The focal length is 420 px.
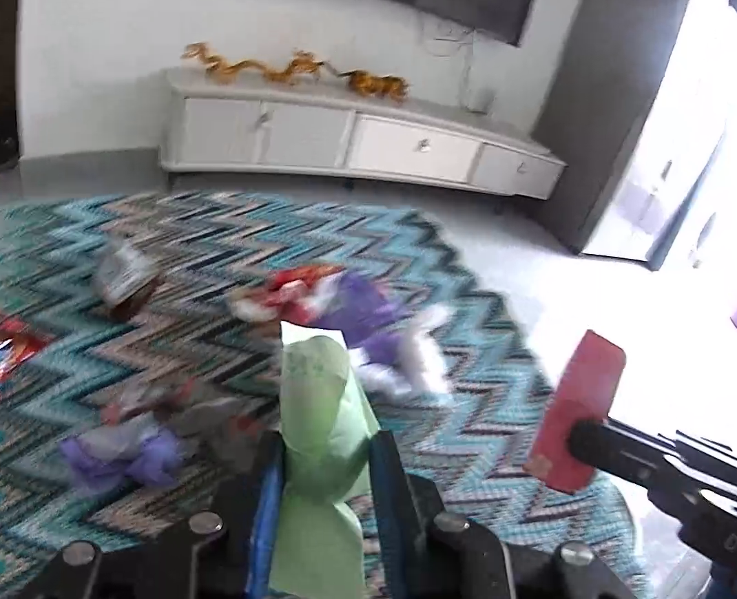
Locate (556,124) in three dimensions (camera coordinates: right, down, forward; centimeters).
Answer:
(102.2, -94.7, 198.0)

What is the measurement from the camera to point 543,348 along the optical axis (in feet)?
4.16

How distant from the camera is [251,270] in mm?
363

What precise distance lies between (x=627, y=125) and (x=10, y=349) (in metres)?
2.21

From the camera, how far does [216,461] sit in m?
0.22

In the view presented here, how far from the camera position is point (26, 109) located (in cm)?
106.0

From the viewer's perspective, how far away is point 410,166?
1.64m

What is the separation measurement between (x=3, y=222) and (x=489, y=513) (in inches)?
20.26

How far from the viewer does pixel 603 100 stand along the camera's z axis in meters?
1.69

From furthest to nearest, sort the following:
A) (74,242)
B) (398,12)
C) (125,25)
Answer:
(398,12)
(125,25)
(74,242)

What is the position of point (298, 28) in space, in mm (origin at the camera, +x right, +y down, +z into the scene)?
(-233, -1022, 1338)

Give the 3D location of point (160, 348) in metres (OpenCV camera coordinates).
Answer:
(-0.145, 0.032, 0.269)

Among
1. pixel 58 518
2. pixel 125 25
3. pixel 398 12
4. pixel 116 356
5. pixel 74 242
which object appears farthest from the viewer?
pixel 398 12

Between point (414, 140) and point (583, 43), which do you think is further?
point (583, 43)

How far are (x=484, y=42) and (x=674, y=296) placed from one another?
189.6 centimetres

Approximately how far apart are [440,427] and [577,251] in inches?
78.79

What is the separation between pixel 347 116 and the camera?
1385 millimetres

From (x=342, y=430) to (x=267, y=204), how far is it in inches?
15.61

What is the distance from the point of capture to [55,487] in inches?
6.65

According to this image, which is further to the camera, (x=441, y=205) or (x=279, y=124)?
(x=441, y=205)

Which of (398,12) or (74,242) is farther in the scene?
(398,12)

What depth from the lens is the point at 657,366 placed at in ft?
4.80

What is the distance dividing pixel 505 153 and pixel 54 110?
186.3 centimetres
